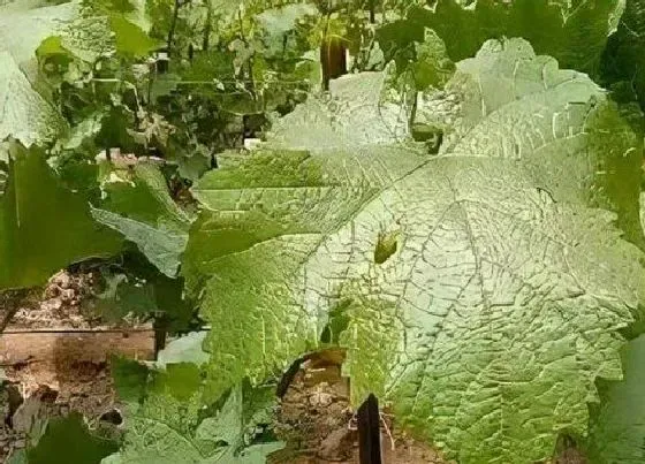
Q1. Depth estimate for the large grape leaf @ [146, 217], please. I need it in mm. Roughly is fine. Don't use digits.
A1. one thousand ninety-six millimetres

